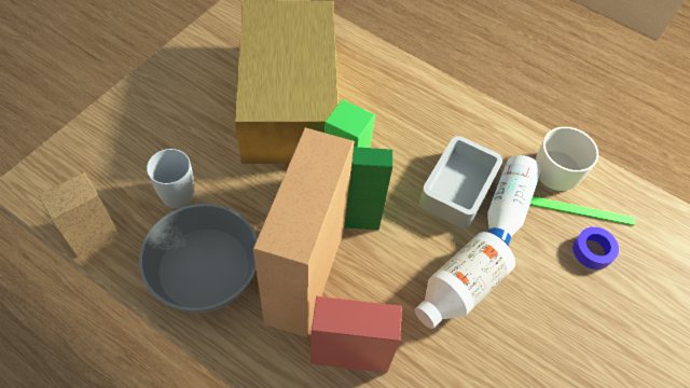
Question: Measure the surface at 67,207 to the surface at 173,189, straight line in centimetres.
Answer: 12.2

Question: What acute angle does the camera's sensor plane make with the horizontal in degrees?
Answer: 32

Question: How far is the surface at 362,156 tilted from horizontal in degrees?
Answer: 0

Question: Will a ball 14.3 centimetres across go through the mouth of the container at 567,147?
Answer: No.

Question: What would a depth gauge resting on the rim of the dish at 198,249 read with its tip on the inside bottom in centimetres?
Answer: 3.7

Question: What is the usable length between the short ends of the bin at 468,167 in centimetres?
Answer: 9.5

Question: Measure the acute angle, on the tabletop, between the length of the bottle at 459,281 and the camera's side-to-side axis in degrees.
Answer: 43

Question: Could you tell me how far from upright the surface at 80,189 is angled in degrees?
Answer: 90

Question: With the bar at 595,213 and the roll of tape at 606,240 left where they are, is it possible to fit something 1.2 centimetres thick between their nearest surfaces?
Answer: Yes.

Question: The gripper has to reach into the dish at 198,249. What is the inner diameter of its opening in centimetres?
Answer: 13.1

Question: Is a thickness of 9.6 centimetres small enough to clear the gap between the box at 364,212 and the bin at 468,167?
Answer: No.

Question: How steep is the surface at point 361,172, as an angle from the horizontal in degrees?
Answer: 90

